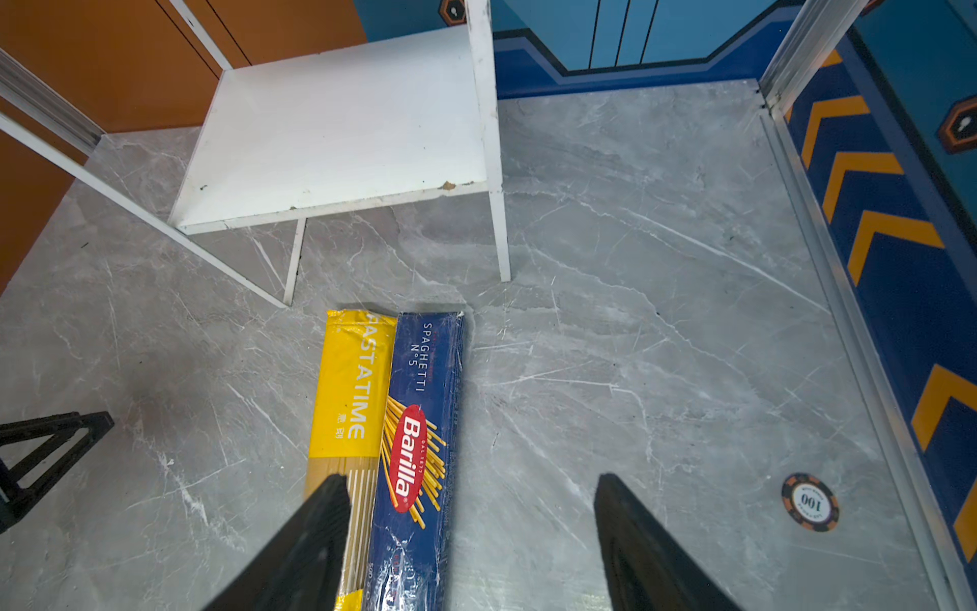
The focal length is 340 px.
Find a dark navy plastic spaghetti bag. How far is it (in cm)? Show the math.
Position in the image: (408, 539)
Endpoints: (380, 458), (454, 466)
Size in pixels = sqrt((454 - 380)**2 + (466 - 458)**2) = 74 px
Actual size ~ 6.8 cm
Depth = focal length * actual size / size in pixels = 340 * 6.8 / 74 = 31.2 cm
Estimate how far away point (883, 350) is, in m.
0.369
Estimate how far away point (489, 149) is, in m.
0.237
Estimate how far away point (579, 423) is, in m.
0.342
